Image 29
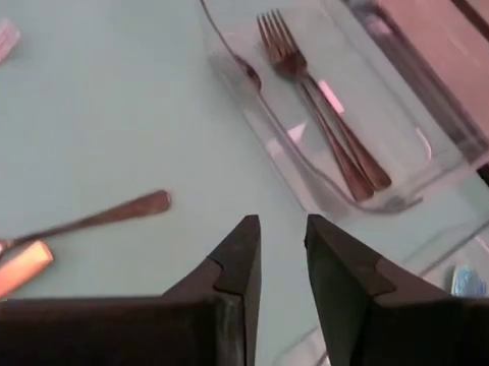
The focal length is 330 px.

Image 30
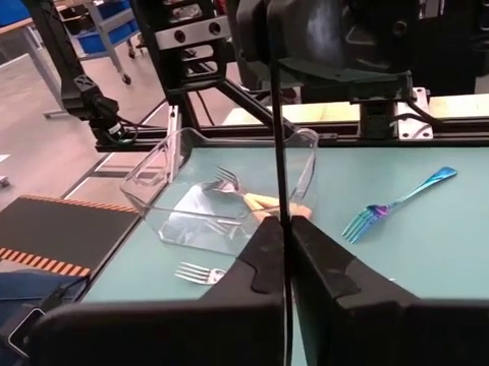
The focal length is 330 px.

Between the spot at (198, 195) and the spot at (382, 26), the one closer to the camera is the spot at (382, 26).
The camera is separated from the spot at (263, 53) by 89mm.
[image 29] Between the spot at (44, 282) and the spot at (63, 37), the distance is 244mm.
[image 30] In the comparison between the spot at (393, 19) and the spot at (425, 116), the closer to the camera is the spot at (393, 19).
